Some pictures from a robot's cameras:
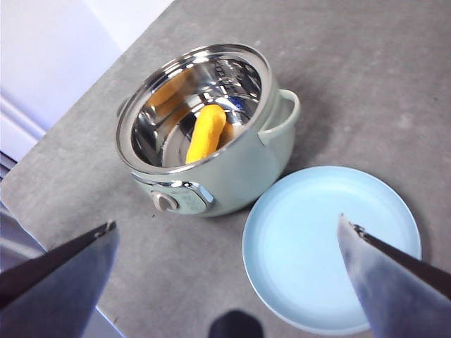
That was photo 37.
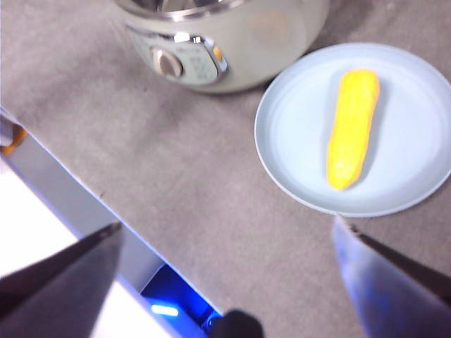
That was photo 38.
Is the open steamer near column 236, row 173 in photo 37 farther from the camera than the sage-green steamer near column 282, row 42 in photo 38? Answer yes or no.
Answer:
yes
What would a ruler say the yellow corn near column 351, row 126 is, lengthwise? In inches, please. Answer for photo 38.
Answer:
5.0
